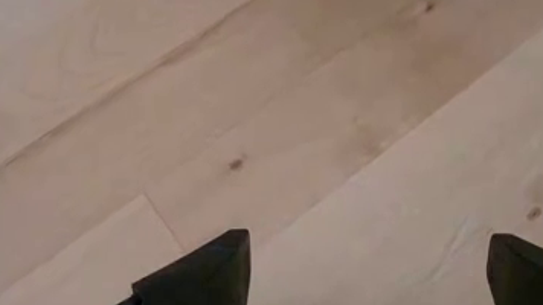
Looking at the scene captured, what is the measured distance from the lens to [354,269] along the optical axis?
0.184m

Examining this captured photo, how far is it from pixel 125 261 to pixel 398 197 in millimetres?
109

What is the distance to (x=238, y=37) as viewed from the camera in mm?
229

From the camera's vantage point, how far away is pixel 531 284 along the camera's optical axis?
0.082m

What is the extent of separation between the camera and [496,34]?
21.5cm

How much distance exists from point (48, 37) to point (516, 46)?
0.696 ft

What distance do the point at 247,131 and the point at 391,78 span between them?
0.066m

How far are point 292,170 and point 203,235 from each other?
44 mm

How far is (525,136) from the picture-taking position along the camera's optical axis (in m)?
0.195

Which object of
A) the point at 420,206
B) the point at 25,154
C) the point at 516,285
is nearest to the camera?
the point at 516,285

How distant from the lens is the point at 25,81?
0.763ft

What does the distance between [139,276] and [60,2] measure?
13.8 cm

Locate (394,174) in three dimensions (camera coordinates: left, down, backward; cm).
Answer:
(-5.0, 0.9, -19.6)

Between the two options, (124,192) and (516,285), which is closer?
(516,285)

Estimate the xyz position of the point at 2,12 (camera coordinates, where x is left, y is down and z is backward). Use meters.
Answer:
(0.125, -0.065, -0.248)

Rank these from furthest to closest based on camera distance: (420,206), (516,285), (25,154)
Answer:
(25,154)
(420,206)
(516,285)

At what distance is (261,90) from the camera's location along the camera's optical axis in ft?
0.714

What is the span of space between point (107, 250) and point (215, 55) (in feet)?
0.311

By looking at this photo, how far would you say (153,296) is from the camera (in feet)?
0.252

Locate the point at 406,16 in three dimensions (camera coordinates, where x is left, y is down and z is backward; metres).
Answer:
(-0.062, -0.062, -0.224)

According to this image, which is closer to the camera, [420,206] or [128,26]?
[420,206]

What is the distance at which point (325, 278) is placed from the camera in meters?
0.184

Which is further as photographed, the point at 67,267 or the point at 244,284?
the point at 67,267
